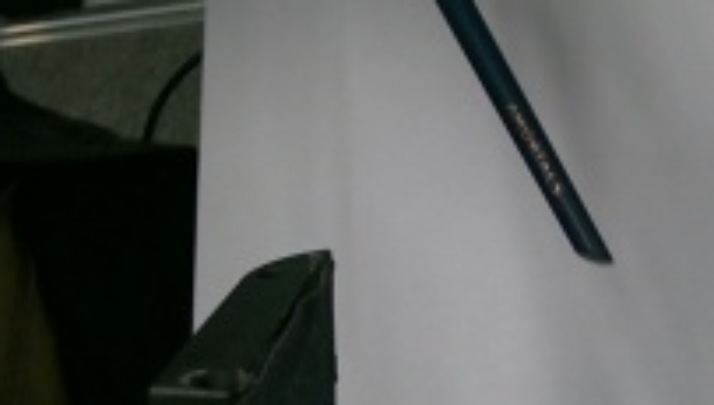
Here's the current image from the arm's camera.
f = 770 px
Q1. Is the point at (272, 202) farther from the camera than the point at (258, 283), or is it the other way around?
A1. The point at (272, 202).

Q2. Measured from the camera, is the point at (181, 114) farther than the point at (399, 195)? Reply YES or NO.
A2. YES.

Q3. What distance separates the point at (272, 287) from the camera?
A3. About 89 millimeters.

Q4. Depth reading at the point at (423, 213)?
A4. About 263 millimeters.

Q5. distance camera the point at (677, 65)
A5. About 277 millimeters.

